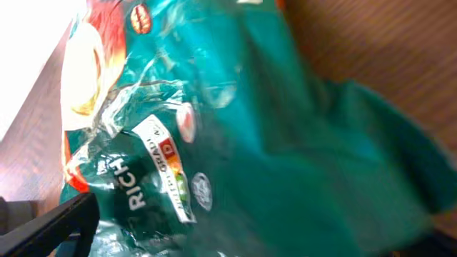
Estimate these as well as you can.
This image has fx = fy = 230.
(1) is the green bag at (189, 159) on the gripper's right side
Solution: No
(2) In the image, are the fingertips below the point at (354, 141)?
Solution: Yes
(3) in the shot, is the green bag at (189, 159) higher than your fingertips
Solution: Yes
